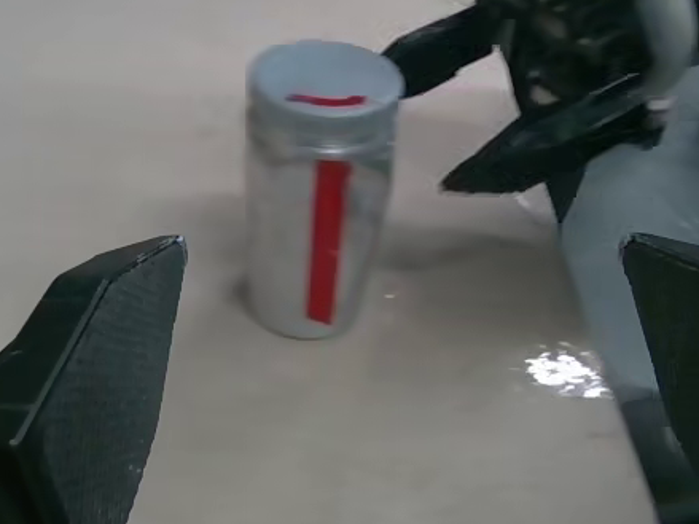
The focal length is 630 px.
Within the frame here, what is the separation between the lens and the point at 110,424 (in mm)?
73

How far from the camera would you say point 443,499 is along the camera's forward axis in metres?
0.215

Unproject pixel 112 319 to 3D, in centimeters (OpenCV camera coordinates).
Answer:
(-2.8, 0.7, 7.4)

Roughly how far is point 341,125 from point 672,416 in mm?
135

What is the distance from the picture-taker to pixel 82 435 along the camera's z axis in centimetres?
6.7

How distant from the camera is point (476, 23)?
272 millimetres

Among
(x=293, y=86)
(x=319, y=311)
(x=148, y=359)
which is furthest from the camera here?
(x=319, y=311)

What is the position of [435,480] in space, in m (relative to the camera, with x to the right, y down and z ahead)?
(0.030, 0.075, 0.220)

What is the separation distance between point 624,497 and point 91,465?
21.0 centimetres

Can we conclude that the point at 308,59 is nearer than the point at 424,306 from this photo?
Yes

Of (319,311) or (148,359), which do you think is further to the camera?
(319,311)

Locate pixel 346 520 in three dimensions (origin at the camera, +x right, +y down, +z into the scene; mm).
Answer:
(-1, 83, 206)

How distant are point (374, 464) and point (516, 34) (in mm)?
182

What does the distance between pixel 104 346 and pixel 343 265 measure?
16.6 cm

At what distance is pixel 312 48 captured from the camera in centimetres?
21.5

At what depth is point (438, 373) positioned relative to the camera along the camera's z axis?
0.825 ft

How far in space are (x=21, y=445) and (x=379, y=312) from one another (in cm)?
21.6

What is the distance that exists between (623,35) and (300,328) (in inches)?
6.57

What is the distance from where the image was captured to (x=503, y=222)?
32.2cm

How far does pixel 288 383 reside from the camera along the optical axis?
24.0 centimetres

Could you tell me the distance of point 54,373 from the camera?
0.062 metres

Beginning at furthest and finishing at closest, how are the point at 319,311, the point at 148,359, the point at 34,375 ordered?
the point at 319,311, the point at 148,359, the point at 34,375

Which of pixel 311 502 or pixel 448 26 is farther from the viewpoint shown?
pixel 448 26
